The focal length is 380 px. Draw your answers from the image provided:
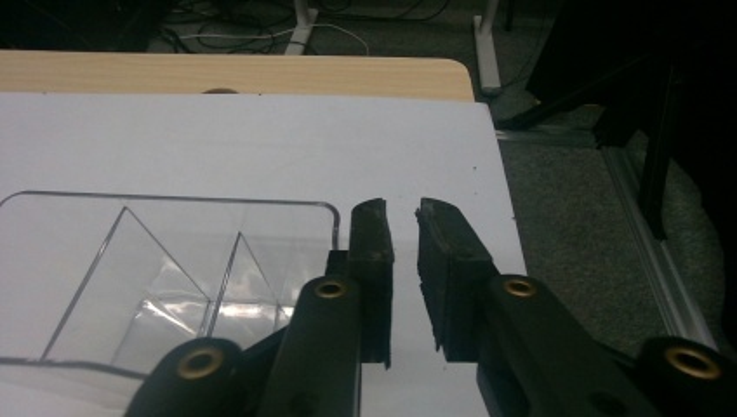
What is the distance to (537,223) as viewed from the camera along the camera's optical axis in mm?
1045

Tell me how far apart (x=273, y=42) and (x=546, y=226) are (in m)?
1.26

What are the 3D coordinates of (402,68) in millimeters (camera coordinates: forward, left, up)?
(389, -36, 144)

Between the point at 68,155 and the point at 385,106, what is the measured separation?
257 mm

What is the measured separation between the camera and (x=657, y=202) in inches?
39.94

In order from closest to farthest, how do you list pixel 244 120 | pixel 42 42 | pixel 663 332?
pixel 244 120, pixel 663 332, pixel 42 42

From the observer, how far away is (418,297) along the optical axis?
0.22 meters

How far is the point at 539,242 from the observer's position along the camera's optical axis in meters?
1.01

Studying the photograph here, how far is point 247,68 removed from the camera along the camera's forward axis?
39.6cm

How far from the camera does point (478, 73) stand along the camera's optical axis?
1.39 meters

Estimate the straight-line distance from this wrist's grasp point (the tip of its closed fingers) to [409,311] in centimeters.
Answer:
12.0

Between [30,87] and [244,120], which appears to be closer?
[244,120]

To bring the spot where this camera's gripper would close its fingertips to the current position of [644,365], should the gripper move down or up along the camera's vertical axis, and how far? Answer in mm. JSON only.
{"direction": "down", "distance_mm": 18}

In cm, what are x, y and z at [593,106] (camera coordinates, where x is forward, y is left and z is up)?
(130.7, -78.6, 35.2)

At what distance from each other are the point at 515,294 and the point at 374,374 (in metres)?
0.15

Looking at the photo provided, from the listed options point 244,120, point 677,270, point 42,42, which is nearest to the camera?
point 244,120

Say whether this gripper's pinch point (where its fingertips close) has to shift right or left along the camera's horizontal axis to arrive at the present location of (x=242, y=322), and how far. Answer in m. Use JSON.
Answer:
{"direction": "left", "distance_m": 0.081}

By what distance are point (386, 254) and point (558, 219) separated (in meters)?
1.10

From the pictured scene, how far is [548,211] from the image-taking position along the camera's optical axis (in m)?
1.06

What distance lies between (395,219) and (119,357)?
7.05 inches

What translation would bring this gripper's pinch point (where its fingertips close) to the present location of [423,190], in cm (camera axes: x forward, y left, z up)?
(15.9, -3.1, 1.9)

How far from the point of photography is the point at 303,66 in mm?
395

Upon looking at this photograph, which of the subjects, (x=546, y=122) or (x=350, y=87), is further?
(x=546, y=122)

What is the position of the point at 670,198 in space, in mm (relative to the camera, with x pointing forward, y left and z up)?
(1073, -865, 25)

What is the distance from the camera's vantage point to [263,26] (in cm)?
163.2

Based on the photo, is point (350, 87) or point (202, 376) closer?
point (202, 376)

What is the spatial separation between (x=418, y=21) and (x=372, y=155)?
5.160 feet
